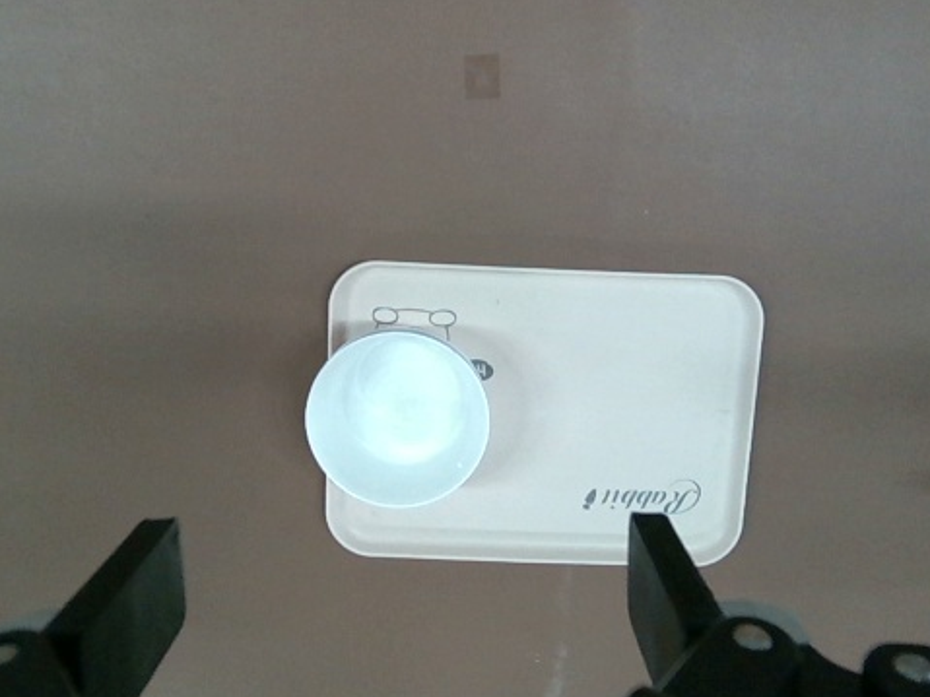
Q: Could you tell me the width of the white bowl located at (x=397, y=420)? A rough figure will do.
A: It's about 5 in across.
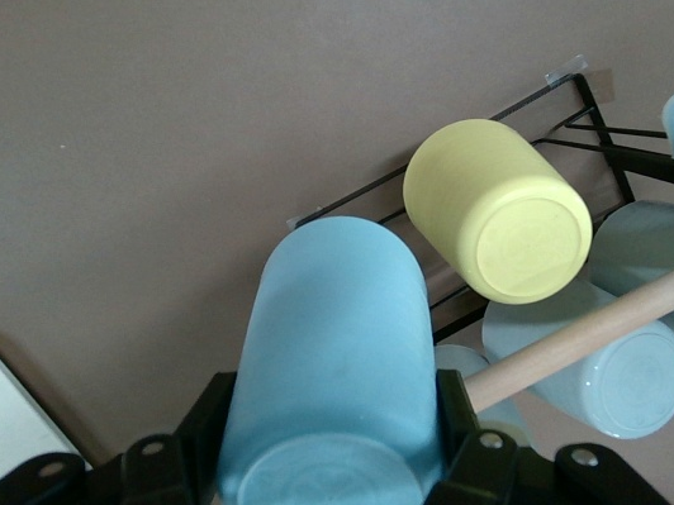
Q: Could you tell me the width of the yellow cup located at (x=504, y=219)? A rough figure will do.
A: It's about 2 in across.
